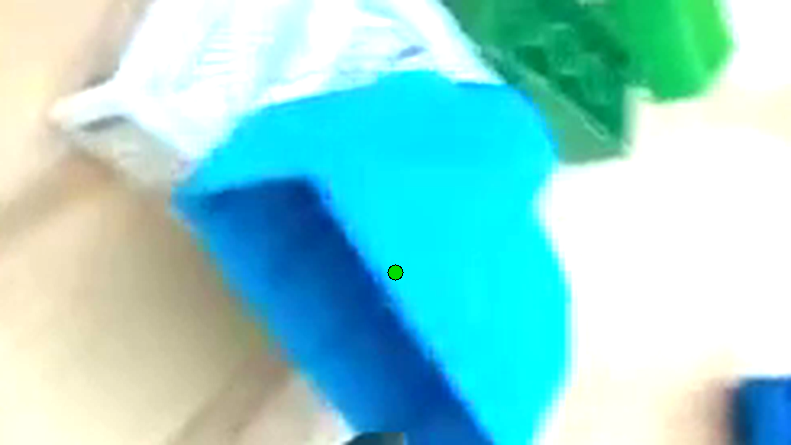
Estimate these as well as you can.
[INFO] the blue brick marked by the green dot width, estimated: 59 millimetres
